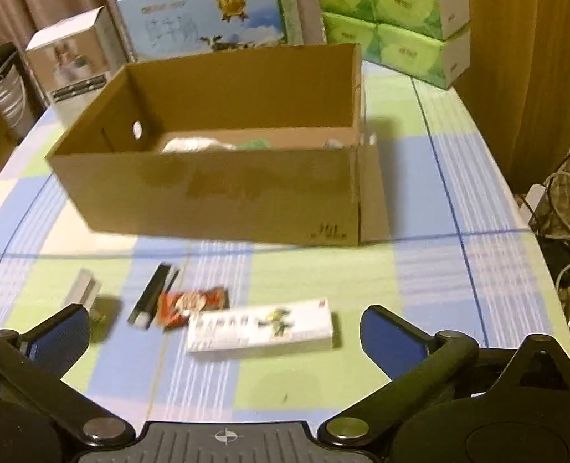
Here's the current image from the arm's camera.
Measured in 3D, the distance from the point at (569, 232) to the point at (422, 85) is 47.8 centimeters.
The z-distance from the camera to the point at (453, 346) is 8.8 centimeters.
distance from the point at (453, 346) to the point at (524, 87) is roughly 90.5 centimeters
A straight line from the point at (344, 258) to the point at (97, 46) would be 52.0 centimeters long.
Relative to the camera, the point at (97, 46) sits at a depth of 58.3 centimeters.
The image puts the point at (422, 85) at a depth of 61.7 centimeters.
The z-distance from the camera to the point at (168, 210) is 43.2 centimeters.
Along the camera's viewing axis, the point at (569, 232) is 74.3 centimeters out.
